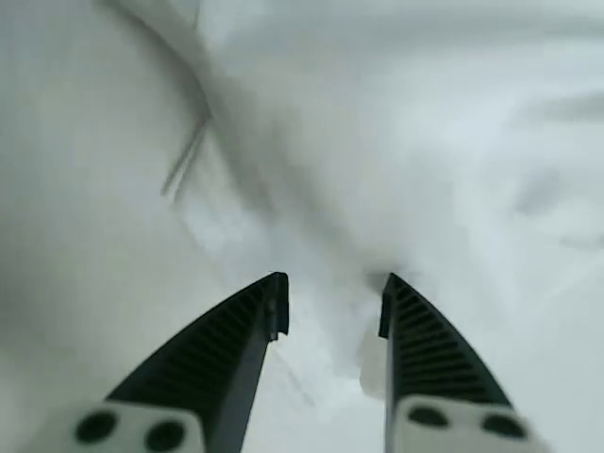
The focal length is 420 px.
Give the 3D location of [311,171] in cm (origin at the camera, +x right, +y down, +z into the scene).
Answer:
(0.0, -1.9, 14.5)

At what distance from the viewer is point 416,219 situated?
152 millimetres

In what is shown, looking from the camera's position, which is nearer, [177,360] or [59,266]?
[177,360]

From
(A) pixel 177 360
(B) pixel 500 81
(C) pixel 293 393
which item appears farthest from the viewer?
(C) pixel 293 393

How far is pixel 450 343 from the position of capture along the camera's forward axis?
0.099 meters

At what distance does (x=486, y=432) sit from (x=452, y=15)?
116 mm

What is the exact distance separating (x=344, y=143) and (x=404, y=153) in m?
0.020

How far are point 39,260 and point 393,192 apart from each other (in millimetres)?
127

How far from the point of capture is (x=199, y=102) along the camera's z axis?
13.6cm

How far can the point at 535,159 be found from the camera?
0.479 feet

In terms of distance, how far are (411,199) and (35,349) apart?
15.1 centimetres

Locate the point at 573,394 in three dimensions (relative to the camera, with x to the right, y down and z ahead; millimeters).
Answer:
(110, 70, 178)

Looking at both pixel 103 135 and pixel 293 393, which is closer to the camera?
pixel 103 135

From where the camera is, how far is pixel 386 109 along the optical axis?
0.457 feet

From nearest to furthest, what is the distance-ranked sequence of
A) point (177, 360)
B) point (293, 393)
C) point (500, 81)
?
point (177, 360) → point (500, 81) → point (293, 393)

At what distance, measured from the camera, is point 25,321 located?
158mm

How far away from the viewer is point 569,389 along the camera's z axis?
177mm

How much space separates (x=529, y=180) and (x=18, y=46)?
17.0 cm

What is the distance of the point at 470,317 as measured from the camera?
16.5cm

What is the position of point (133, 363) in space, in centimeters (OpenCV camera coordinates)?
(-6.9, 5.3, 16.6)

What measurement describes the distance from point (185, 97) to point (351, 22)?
0.186 feet

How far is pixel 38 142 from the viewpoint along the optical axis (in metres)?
0.138
